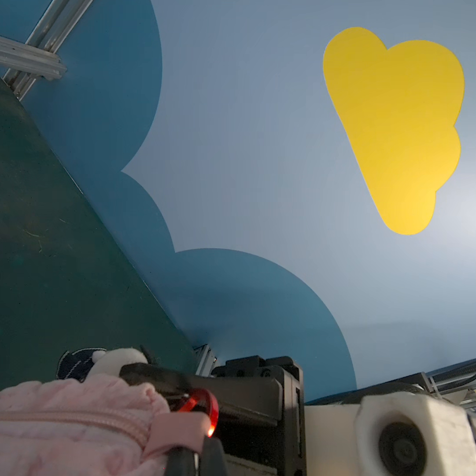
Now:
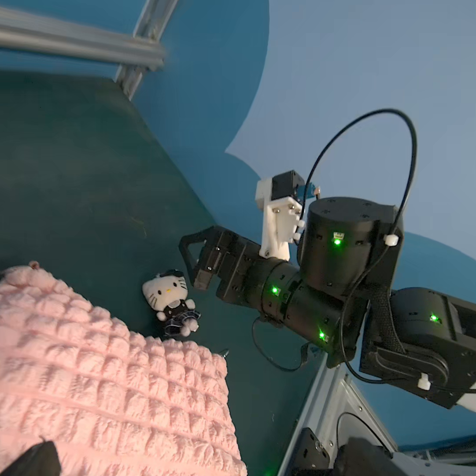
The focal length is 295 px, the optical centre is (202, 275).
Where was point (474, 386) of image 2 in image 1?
moved
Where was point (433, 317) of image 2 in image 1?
moved
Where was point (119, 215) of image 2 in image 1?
[12, 227]
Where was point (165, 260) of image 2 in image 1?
[61, 272]
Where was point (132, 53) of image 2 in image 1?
[26, 62]
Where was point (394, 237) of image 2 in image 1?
moved
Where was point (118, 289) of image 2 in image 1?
[12, 302]
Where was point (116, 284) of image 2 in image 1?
[10, 298]
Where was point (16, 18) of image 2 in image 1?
out of view
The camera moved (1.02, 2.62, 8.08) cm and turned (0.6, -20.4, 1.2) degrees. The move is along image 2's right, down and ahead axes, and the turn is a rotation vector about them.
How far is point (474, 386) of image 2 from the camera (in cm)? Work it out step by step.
Match in image 1: it moved, so can't triangulate
Estimated depth ≈ 22.1 cm
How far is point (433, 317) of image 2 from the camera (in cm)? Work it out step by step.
Match in image 1: it moved, so can't triangulate
Estimated depth ≈ 23.6 cm
